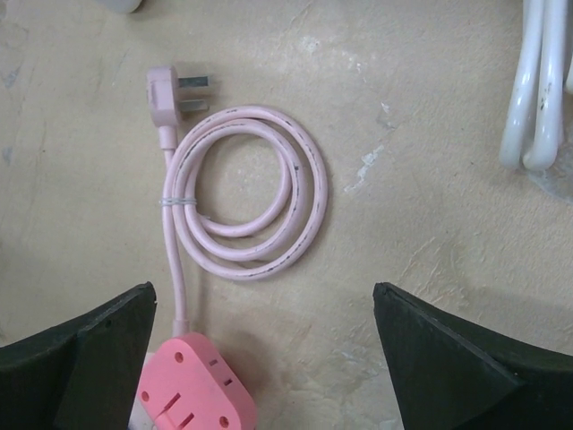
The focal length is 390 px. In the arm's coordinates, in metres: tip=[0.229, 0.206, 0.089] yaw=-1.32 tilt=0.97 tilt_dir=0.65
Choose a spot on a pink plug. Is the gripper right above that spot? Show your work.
Pink plug: pixel (194, 396)
Spot straight below the gripper: (332, 274)
Offset right in the picture ≈ -0.058 m
Offset up in the picture ≈ -0.062 m
Picture right, in the arm's axes = (cos(yaw), sin(yaw)) = (cos(-1.32), sin(-1.32)) = (0.248, -0.969)
Picture up, in the arm's axes = (-sin(yaw), cos(yaw)) = (0.969, 0.248)
Move = offset right × picture right + offset up × picture up = -0.058 × (0.248, -0.969) + (-0.062) × (0.969, 0.248) = (-0.074, 0.041) m
Goal = tip + move = (0.229, 0.206) + (-0.074, 0.041) = (0.155, 0.247) m
Distance to move = √((-0.074)² + 0.041²) = 0.085 m
Lined up (within 0.02 m)? 0.085 ≥ 0.02, so no
